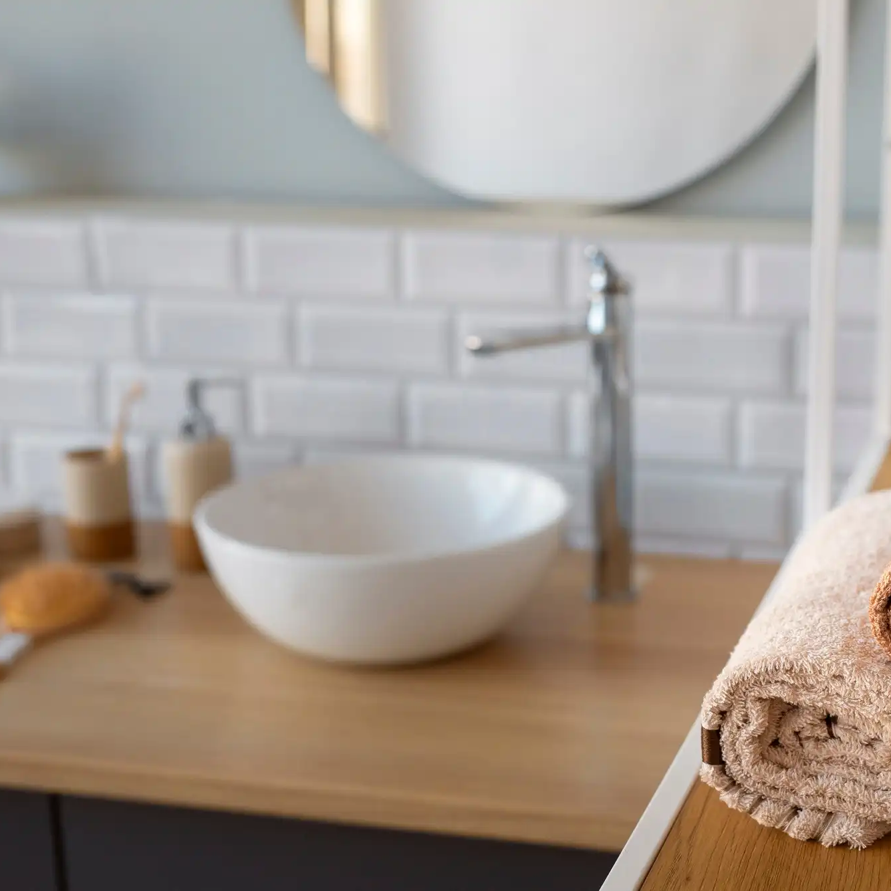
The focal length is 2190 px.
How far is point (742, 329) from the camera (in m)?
1.927
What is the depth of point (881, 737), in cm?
117.2
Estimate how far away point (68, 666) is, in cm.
175.2
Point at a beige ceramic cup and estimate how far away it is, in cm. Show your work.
Location: (97, 506)
Edges: (88, 448), (105, 559)
Span in pixels = √((105 − 88)² + (559 − 448)²) = 112 px
Actual span ≈ 10.2 cm
Distance from the camera = focal length × actual span / span in pixels = 2190 × 10.2 / 112 = 199.4 cm
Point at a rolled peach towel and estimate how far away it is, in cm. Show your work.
Location: (834, 698)
Edges: (831, 511), (837, 843)
Span in pixels = √((837 − 831)² + (843 − 511)²) = 332 px
Actual span ≈ 17.9 cm
Distance from the camera = focal length × actual span / span in pixels = 2190 × 17.9 / 332 = 118.1 cm
